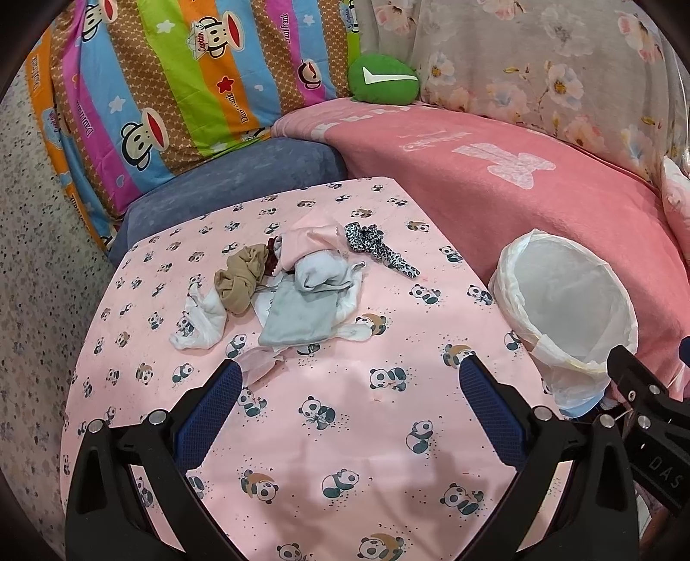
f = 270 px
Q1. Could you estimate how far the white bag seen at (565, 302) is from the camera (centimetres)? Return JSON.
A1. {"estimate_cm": 37.5}

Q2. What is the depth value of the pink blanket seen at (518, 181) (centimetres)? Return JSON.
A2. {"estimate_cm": 42.4}

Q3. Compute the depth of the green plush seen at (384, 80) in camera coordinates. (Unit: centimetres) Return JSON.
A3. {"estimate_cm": 99.2}

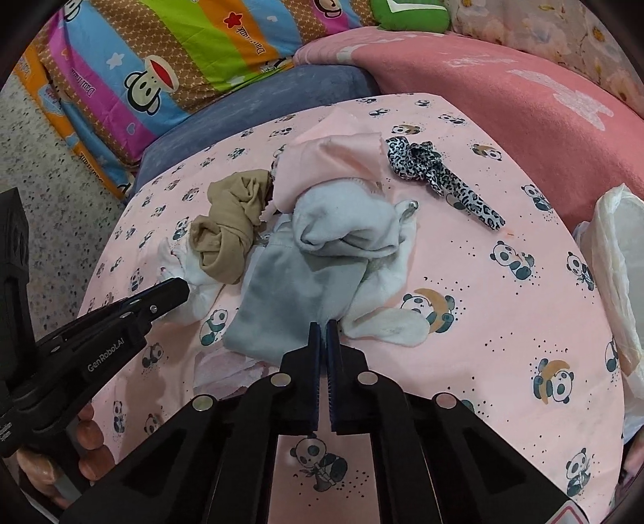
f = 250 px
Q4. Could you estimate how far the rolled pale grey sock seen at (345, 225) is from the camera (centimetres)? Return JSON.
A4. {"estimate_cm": 12.1}

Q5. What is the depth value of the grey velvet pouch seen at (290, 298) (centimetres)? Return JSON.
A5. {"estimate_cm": 14.0}

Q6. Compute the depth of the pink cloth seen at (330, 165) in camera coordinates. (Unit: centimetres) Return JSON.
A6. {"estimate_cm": 12.7}

